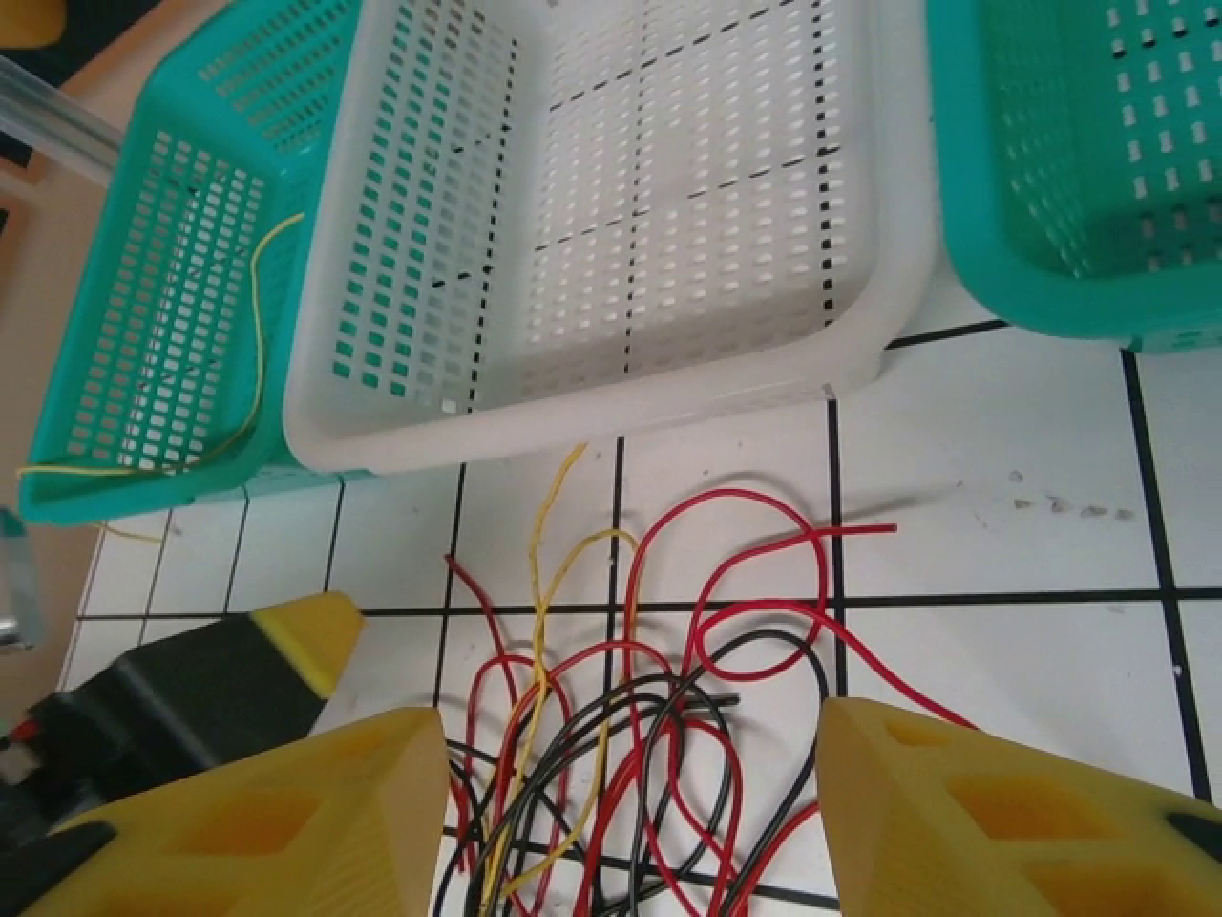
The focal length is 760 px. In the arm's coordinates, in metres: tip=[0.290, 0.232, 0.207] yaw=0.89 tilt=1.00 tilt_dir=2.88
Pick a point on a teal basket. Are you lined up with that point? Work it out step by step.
Teal basket: at (1079, 106)
Where the gripper would land, going straight down: (952, 767)
Gap right in the image ≈ 0.090 m
Gap up in the image ≈ 0.225 m
Image right, in the arm's axes = (cos(yaw), sin(yaw)) = (cos(0.89), sin(0.89)) = (0.629, 0.777)
Image up, in the arm's axes = (-sin(yaw), cos(yaw)) = (-0.777, 0.629)
Move = gap right · image right + gap up · image up = 0.090 · (0.629, 0.777) + 0.225 · (-0.777, 0.629) = (-0.118, 0.211) m
Target = tip + move = (0.290, 0.232) + (-0.118, 0.211) = (0.172, 0.443) m
Length of the move = √((-0.118)² + 0.211²) = 0.242 m
Lined up (within 0.02 m)? 0.242 ≥ 0.02, so no
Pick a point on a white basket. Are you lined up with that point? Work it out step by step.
White basket: at (608, 214)
Where the gripper would land, going straight down: (952, 767)
Gap right in the image ≈ -0.116 m
Gap up in the image ≈ 0.273 m
Image right, in the arm's axes = (cos(yaw), sin(yaw)) = (cos(0.89), sin(0.89)) = (0.629, 0.777)
Image up, in the arm's axes = (-sin(yaw), cos(yaw)) = (-0.777, 0.629)
Move = gap right · image right + gap up · image up = -0.116 · (0.629, 0.777) + 0.273 · (-0.777, 0.629) = (-0.285, 0.082) m
Target = tip + move = (0.290, 0.232) + (-0.285, 0.082) = (0.005, 0.314) m
Length of the move = √((-0.285)² + 0.082²) = 0.297 m
Lined up (within 0.02 m)? 0.297 ≥ 0.02, so no
